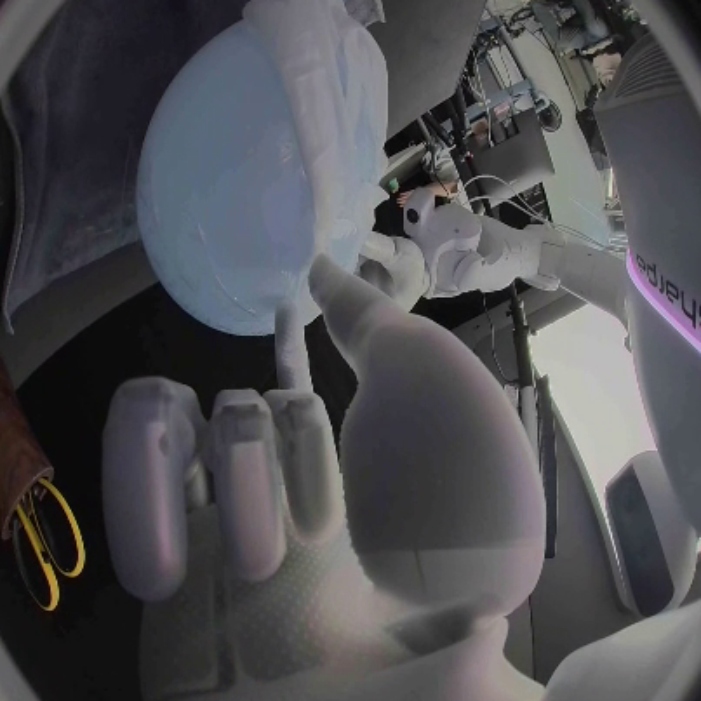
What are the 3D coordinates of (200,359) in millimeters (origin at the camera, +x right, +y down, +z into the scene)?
(-445, 16, 613)

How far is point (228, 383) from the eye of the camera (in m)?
0.68

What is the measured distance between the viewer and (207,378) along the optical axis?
0.62 meters

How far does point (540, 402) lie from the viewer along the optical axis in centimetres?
49.0

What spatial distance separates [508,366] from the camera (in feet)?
6.41

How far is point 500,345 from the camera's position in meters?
2.19

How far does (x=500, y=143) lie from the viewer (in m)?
0.96

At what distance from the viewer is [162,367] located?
49.5 cm

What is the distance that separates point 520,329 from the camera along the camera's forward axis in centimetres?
59.8

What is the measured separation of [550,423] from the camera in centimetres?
43.9
